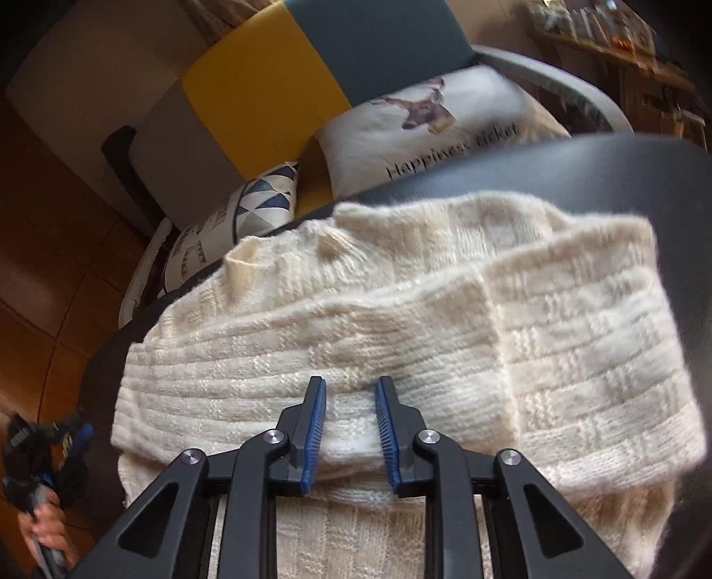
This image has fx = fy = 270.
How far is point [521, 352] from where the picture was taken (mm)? Approx. 117 millimeters
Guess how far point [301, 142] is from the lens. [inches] Approx. 27.0 inches
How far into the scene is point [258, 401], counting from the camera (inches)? Approx. 5.9 inches
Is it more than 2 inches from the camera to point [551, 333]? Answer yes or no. Yes
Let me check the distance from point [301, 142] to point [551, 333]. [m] Approx. 0.792 meters
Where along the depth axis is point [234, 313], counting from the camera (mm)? Approx. 201 millimeters
